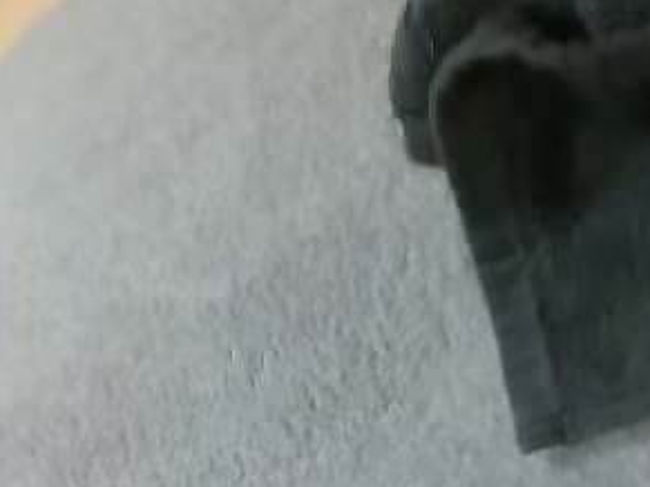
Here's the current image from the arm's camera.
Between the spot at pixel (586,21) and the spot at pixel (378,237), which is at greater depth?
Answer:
spot at pixel (378,237)
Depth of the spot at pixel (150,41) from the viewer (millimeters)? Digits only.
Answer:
462
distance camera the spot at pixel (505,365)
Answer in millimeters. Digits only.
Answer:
321
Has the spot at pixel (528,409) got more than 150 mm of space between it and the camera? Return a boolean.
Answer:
True
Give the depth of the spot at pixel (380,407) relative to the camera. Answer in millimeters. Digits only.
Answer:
352
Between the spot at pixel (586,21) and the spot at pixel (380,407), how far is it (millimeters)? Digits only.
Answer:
113
